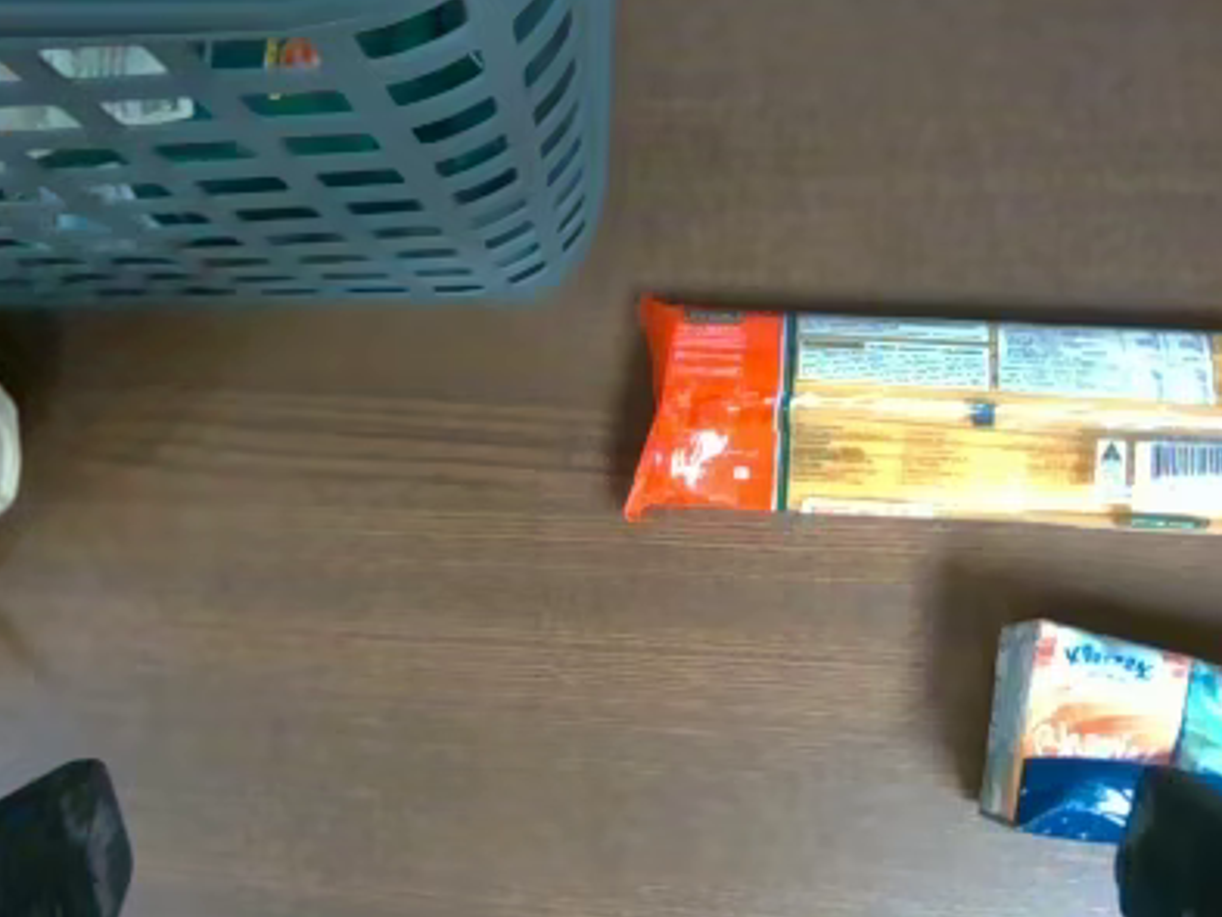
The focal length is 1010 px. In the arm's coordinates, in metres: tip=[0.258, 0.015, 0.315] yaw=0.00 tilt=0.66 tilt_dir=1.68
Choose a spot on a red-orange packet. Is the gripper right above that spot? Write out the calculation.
Red-orange packet: pixel (1009, 427)
Spot straight below the gripper: (695, 715)
Offset right in the picture ≈ 0.123 m
Offset up in the picture ≈ 0.110 m
Picture right, in the arm's axes = (cos(yaw), sin(yaw)) = (cos(0.00), sin(0.00)) = (1.000, 0.000)
Picture up, in the arm's axes = (-sin(yaw), cos(yaw)) = (0.000, 1.000)
Move = offset right · picture right + offset up · picture up = 0.123 · (1.000, 0.000) + 0.110 · (0.000, 1.000) = (0.123, 0.110) m
Target = tip + move = (0.258, 0.015) + (0.123, 0.110) = (0.381, 0.125) m
Length of the move = √(0.123² + 0.110²) = 0.165 m
Lined up (within 0.02 m)? 0.165 ≥ 0.02, so no
